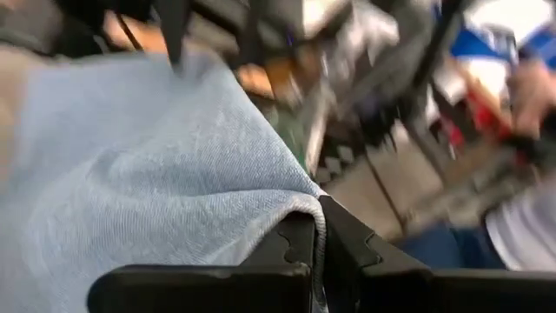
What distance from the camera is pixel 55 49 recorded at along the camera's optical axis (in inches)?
14.05

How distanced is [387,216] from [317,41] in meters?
2.01

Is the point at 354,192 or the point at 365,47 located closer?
the point at 365,47

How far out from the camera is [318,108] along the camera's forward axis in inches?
18.82

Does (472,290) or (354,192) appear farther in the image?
(354,192)

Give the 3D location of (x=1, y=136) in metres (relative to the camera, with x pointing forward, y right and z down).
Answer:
(0.262, -0.263, -0.021)

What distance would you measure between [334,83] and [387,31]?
101 millimetres

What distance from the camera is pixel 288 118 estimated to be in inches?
18.20

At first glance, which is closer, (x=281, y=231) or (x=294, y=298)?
(x=294, y=298)

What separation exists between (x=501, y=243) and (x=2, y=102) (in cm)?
93.6

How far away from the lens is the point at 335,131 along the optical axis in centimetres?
61.9

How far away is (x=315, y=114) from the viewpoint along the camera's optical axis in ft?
1.59

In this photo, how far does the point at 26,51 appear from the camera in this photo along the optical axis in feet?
1.11

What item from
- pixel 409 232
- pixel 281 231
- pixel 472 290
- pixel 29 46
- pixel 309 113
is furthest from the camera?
pixel 409 232

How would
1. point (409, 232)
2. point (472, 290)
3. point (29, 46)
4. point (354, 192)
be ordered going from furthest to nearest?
point (354, 192) → point (409, 232) → point (29, 46) → point (472, 290)

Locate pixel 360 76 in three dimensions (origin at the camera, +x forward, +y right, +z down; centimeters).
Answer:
(43.4, 12.3, -12.8)

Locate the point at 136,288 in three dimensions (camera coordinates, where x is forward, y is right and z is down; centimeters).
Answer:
(3.6, -1.9, 1.7)

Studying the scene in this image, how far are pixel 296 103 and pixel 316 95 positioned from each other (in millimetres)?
37

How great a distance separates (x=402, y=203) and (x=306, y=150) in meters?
2.14

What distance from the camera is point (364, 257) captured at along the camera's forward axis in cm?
6.1

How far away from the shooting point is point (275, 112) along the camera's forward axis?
471mm

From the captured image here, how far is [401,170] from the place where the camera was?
254.3 centimetres

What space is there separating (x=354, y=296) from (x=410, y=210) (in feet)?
8.14
